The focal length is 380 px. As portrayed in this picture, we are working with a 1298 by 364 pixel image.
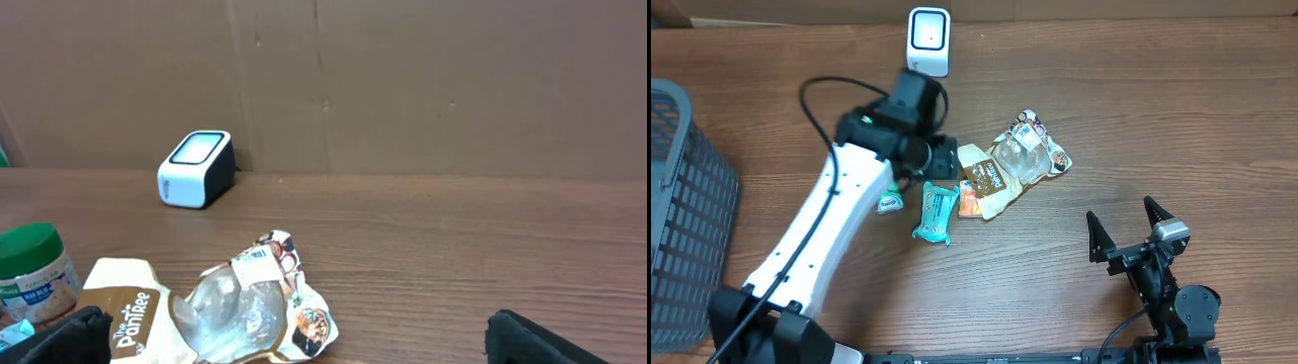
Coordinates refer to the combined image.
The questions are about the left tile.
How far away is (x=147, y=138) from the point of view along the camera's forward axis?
29.16 inches

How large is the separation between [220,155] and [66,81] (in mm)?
427

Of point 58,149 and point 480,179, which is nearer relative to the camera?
point 480,179

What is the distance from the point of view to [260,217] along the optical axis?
1.739ft

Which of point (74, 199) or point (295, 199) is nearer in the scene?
point (295, 199)

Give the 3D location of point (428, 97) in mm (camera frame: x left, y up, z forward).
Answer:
(-155, 124, 566)

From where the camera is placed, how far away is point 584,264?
38.7 cm

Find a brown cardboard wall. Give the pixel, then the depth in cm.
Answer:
[427,76], 55.3 cm

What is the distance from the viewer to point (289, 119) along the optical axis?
0.638 m

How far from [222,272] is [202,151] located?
28.7 cm

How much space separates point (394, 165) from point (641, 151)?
0.331 m

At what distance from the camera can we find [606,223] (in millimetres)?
450

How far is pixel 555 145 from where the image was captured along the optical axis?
0.550 m

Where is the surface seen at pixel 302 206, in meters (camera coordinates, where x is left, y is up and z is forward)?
(0.030, -0.036, 0.553)

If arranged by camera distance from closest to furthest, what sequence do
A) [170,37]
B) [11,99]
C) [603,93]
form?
1. [603,93]
2. [170,37]
3. [11,99]

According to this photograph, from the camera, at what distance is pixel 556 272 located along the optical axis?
0.381m

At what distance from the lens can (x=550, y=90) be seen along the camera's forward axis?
0.522m

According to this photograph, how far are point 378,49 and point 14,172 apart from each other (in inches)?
33.15
